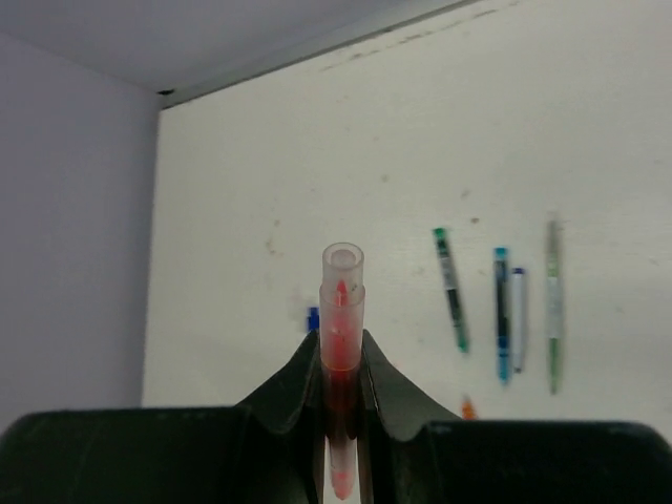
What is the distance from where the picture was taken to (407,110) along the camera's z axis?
1.368ft

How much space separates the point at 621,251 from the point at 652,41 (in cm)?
15.5

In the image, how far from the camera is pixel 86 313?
2.151ft

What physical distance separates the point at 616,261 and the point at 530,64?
7.04 inches

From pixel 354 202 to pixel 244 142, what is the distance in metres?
0.212

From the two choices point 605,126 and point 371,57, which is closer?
point 605,126

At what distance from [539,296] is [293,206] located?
11.61 inches

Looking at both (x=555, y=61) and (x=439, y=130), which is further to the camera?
(x=439, y=130)

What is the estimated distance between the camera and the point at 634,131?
0.302 meters

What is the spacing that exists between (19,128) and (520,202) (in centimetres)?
66.2

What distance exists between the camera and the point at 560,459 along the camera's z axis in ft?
0.087

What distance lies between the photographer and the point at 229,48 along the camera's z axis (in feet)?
1.755

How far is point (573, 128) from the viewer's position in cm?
32.6

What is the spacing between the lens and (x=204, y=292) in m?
0.606

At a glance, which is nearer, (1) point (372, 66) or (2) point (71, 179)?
(1) point (372, 66)

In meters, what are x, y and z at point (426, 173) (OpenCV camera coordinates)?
(0.080, -0.083, 0.402)

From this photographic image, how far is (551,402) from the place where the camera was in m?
0.327

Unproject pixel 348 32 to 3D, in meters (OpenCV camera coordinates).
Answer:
(0.004, -0.257, 0.465)

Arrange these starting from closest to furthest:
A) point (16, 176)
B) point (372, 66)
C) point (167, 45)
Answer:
1. point (372, 66)
2. point (167, 45)
3. point (16, 176)

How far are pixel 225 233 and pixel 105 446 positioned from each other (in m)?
0.577

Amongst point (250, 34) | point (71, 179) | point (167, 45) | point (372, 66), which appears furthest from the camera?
point (71, 179)

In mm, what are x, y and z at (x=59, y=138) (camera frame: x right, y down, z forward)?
(-428, -181, 613)

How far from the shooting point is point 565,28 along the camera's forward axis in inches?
13.13
